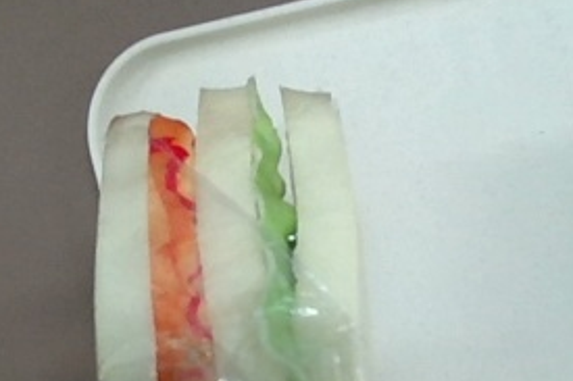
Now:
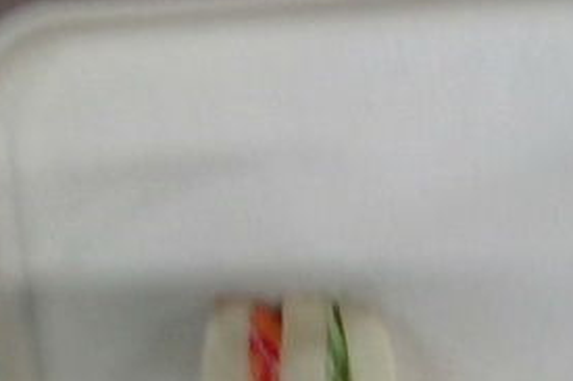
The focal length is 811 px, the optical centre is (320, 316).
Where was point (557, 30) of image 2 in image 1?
[521, 8]
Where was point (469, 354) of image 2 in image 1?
[496, 254]
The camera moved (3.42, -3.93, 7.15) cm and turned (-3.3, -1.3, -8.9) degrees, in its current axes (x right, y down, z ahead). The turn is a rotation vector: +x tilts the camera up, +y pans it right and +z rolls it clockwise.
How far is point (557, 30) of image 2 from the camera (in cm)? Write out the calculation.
Match in image 1: (521, 8)
Lens distortion: small
Without the rotation = (521, 8) rotated by (3.3, 1.3, 8.9) degrees = (596, -11)
Parallax in y = -11 − 30 = -41 px
Pixels from centre = -11 − 316 = -327 px
Depth = (focal length × move down − pixels from centre × move ahead) ÷ parallax = (811 × (-3.93) − (-327) × 7.15) ÷ (-41) = (-3187.23 − (-2338.05)) ÷ (-41) = -849.18 ÷ (-41) = 20.7 cm
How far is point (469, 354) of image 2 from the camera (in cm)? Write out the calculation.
Match in image 1: (496, 254)
Lens distortion: small
Without the rotation = (496, 254) rotated by (3.3, 1.3, 8.9) degrees = (527, 236)
Parallax in y = 236 − 354 = -118 px
Pixels from centre = 236 − 316 = -80 px
Depth = (focal length × move down − pixels from centre × move ahead) ÷ parallax = (811 × (-3.93) − (-80) × 7.15) ÷ (-118) = (-3187.23 − (-572)) ÷ (-118) = -2615.23 ÷ (-118) = 22.2 cm
